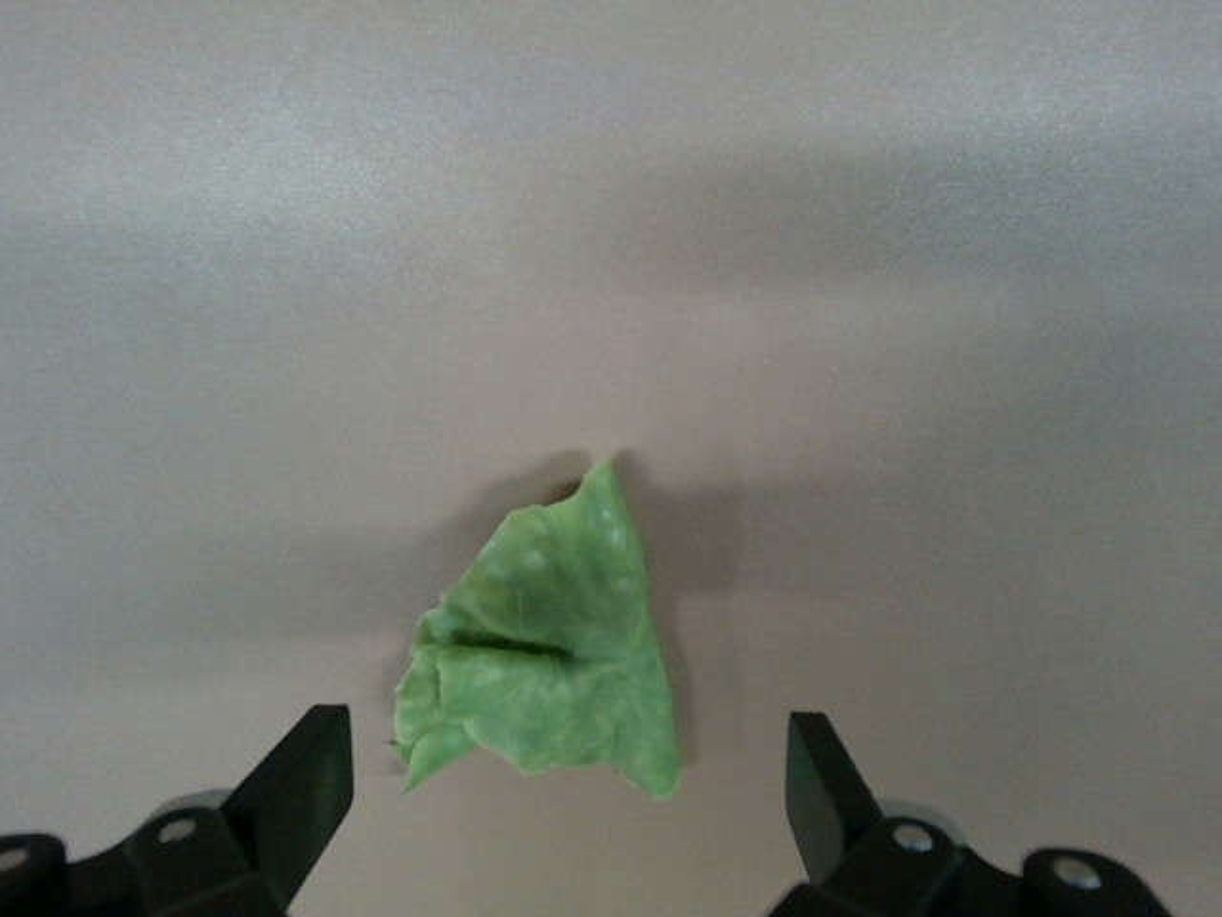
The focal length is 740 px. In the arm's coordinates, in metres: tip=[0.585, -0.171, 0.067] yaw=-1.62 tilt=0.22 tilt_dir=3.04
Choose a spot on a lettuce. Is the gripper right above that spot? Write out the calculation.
Lettuce: at (543, 660)
Spot straight below the gripper: (583, 619)
Gap right in the picture: about -0.013 m
Gap up in the picture: about -0.016 m
Picture right, in the arm's axes = (cos(yaw), sin(yaw)) = (cos(-1.62), sin(-1.62)) = (-0.049, -0.999)
Picture up, in the arm's axes = (-sin(yaw), cos(yaw)) = (0.999, -0.049)
Move = gap right * picture right + gap up * picture up = -0.013 * (-0.049, -0.999) + (-0.016) * (0.999, -0.049) = (-0.015, 0.014) m
New position = tip + move = (0.585, -0.171) + (-0.015, 0.014) = (0.570, -0.157) m
Distance to move = sqrt((-0.015)^2 + 0.014^2) = 0.021 m
Lined up (within 0.02 m)? 0.021 >= 0.02, so no
